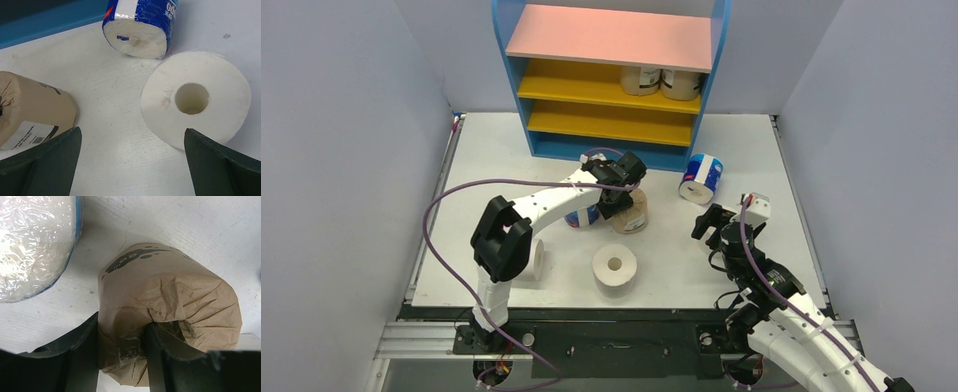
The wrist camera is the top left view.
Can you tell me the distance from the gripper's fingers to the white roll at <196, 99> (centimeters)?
around 12.1 cm
